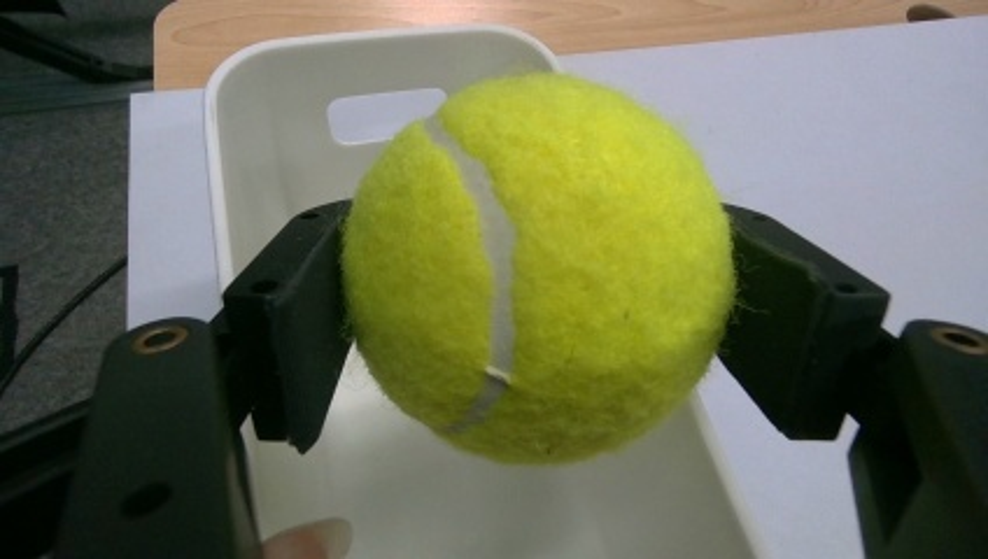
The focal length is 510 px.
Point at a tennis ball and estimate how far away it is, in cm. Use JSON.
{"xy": [539, 273], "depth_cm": 7.3}
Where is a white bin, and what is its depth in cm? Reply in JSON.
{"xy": [434, 504], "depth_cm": 18.0}
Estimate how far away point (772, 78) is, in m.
0.308
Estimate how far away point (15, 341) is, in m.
0.813
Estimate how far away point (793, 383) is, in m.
0.081
